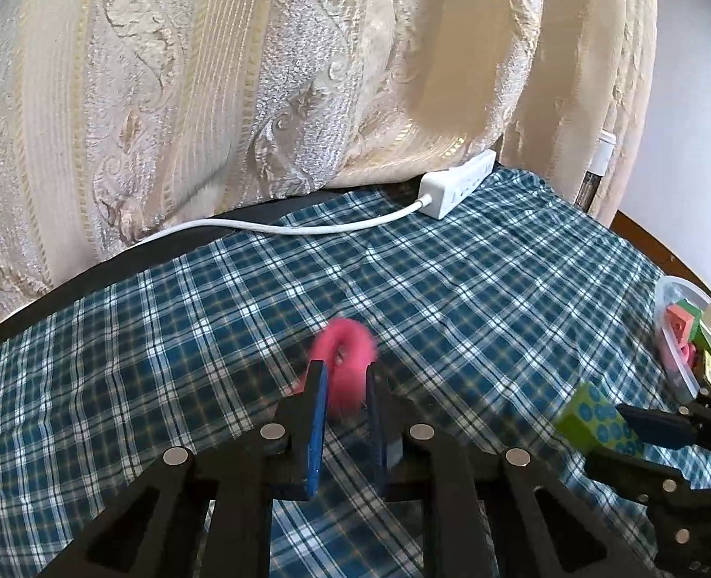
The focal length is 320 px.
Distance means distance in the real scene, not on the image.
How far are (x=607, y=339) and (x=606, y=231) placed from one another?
0.238m

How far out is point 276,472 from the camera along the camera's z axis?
0.225ft

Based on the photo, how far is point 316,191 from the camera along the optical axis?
1.110 ft

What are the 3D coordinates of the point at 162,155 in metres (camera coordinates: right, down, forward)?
(-0.166, -0.116, 0.220)

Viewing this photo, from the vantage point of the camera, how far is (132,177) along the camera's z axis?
21.7 centimetres

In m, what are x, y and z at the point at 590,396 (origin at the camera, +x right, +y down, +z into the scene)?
(0.115, 0.052, 0.116)

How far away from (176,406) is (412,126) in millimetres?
360

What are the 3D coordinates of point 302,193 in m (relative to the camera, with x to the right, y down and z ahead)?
(-0.055, -0.100, 0.321)

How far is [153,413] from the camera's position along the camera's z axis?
15.8 cm

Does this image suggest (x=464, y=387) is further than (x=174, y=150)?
No

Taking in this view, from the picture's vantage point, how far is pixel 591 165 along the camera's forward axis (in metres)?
0.486

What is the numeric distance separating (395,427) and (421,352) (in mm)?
129

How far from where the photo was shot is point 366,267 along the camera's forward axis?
26.5cm

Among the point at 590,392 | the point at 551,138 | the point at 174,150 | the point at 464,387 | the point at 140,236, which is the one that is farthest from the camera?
the point at 551,138

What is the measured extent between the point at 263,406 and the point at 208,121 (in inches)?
8.45

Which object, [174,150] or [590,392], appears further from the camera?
[174,150]

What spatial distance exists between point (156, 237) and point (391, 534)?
323mm

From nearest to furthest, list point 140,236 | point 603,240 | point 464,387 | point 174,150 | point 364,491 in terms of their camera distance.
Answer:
point 364,491 < point 464,387 < point 174,150 < point 140,236 < point 603,240

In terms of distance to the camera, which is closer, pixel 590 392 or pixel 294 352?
pixel 590 392

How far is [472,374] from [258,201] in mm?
259

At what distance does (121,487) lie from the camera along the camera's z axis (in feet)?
0.390

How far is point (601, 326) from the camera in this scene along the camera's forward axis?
22.3 cm

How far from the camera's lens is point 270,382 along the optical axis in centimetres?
18.5
